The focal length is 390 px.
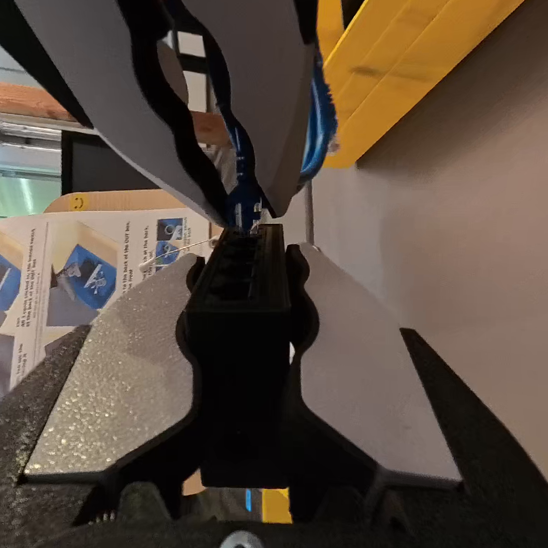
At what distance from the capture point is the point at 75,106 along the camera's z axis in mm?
112

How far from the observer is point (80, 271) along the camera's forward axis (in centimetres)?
44.2

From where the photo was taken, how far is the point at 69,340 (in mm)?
85

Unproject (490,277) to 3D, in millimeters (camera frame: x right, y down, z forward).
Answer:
(142, 3, 271)

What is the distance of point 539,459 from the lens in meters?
0.232

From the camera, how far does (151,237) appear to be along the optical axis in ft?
1.478

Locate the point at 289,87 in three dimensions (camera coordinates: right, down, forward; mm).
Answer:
(4, -51, 109)

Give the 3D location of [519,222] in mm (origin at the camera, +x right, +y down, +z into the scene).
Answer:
(150, -32, 255)

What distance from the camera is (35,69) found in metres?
0.106

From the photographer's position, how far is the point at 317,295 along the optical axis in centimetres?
10.5

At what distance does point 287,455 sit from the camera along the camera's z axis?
0.254 ft

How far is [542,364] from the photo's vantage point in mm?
235
